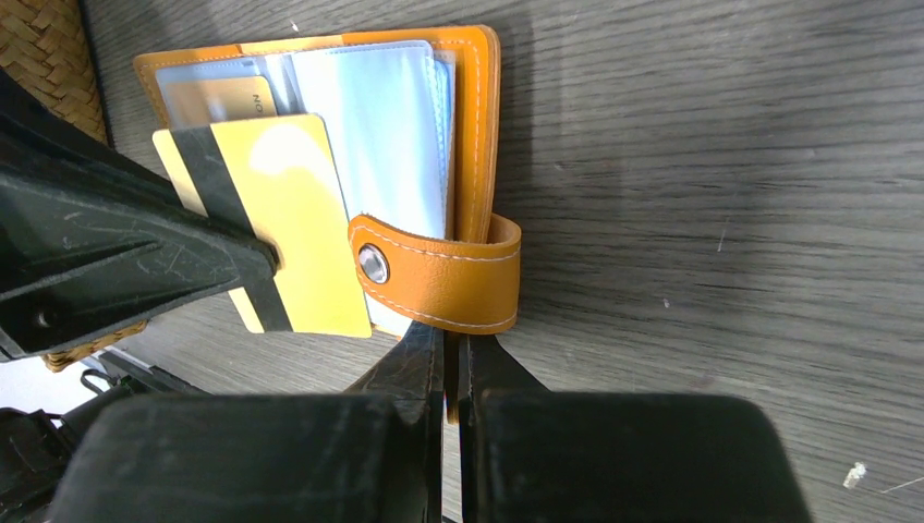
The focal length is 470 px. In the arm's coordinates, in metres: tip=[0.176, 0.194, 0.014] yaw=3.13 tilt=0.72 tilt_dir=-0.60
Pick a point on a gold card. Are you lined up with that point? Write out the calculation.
Gold card: pixel (206, 102)
Going straight down, the gripper lands at: (464, 309)
Gap right in the picture ≈ -0.093 m
Gap up in the picture ≈ 0.058 m
Picture right, in the arm's axes = (cos(yaw), sin(yaw)) = (cos(3.13), sin(3.13)) = (-1.000, 0.012)
Picture up, in the arm's axes = (-sin(yaw), cos(yaw)) = (-0.012, -1.000)
Move = gap right × picture right + gap up × picture up = -0.093 × (-1.000, 0.012) + 0.058 × (-0.012, -1.000) = (0.092, -0.059) m
New position = tip + move = (0.176, 0.194) + (0.092, -0.059) = (0.268, 0.135) m
Distance to move = √(0.092² + (-0.059)²) = 0.109 m
Lined up (within 0.02 m)? 0.109 ≥ 0.02, so no
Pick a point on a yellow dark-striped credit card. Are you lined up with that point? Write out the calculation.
Yellow dark-striped credit card: pixel (252, 171)
Going straight down, the gripper lands at: (464, 309)
Gap right in the picture ≈ -0.063 m
Gap up in the picture ≈ 0.041 m
Picture right, in the arm's axes = (cos(yaw), sin(yaw)) = (cos(3.13), sin(3.13)) = (-1.000, 0.012)
Picture up, in the arm's axes = (-sin(yaw), cos(yaw)) = (-0.012, -1.000)
Move = gap right × picture right + gap up × picture up = -0.063 × (-1.000, 0.012) + 0.041 × (-0.012, -1.000) = (0.063, -0.042) m
New position = tip + move = (0.176, 0.194) + (0.063, -0.042) = (0.239, 0.152) m
Distance to move = √(0.063² + (-0.042)²) = 0.076 m
Lined up (within 0.02 m)? 0.076 ≥ 0.02, so no
